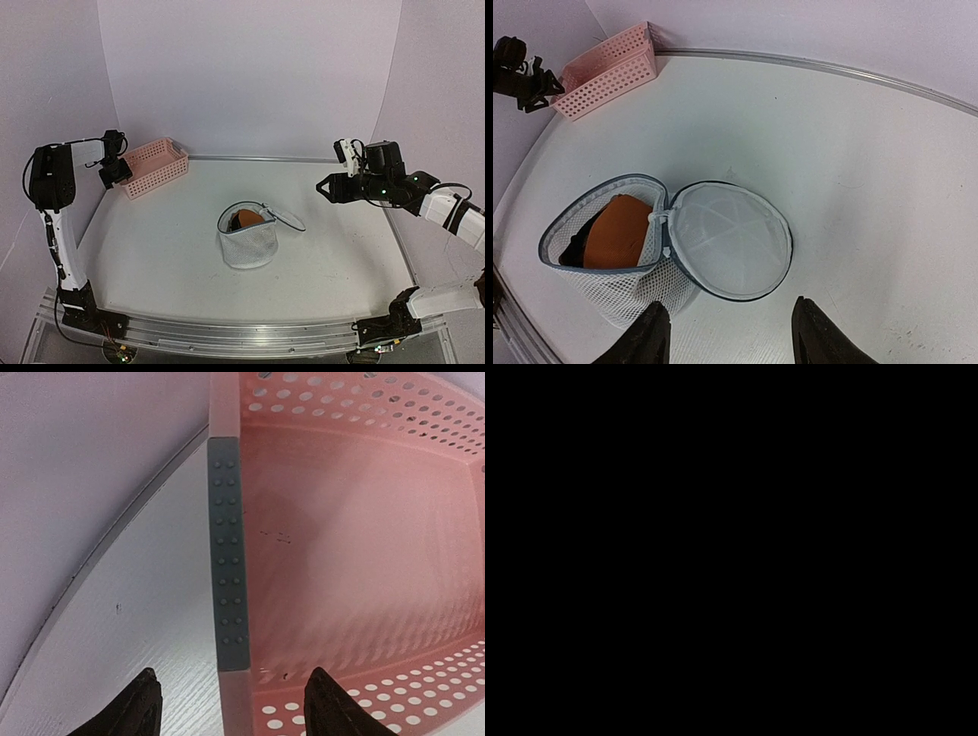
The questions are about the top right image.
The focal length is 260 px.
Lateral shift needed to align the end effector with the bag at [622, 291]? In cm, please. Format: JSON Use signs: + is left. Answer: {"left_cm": 10.8}
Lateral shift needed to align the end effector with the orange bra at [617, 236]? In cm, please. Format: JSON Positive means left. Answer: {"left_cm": 12.5}
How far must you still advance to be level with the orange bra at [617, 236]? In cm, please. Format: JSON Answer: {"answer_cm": 15.1}
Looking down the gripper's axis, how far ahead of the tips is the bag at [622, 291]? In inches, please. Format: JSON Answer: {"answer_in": 3.8}
